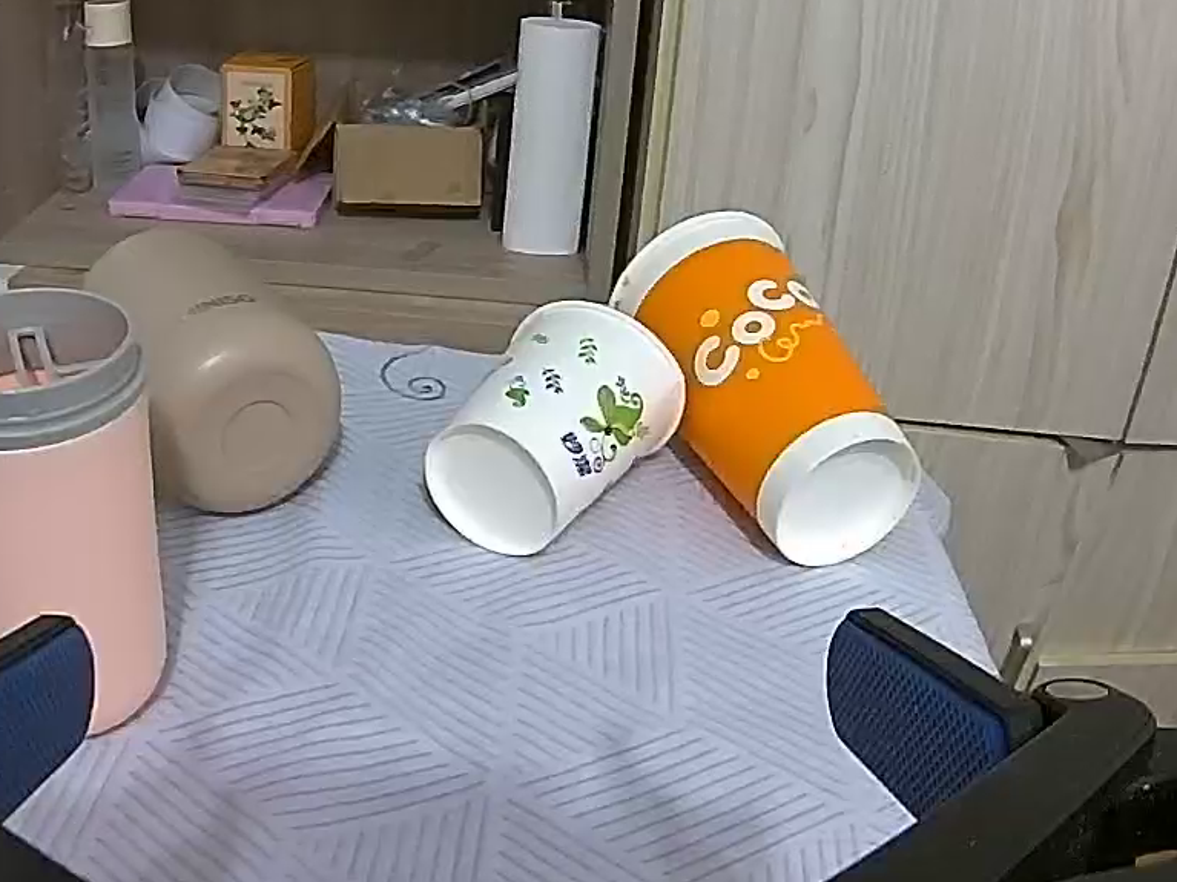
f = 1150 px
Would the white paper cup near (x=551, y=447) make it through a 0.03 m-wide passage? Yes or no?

no

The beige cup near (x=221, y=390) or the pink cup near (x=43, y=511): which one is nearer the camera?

pink cup

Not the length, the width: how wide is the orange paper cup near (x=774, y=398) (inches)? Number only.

2.8

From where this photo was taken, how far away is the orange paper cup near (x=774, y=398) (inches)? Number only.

15.5

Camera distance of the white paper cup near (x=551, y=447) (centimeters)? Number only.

37.1

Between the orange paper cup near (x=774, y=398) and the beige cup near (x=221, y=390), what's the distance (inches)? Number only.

7.5

